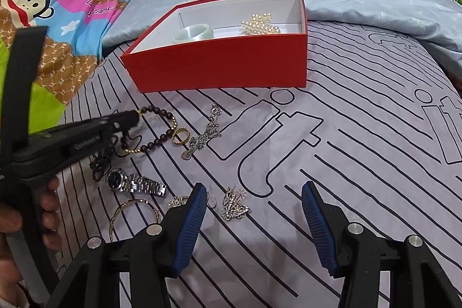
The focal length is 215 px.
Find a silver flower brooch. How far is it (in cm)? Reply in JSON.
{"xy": [234, 205], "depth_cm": 16.3}
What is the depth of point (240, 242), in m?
0.144
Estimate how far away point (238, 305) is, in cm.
11.5
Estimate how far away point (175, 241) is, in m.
0.073
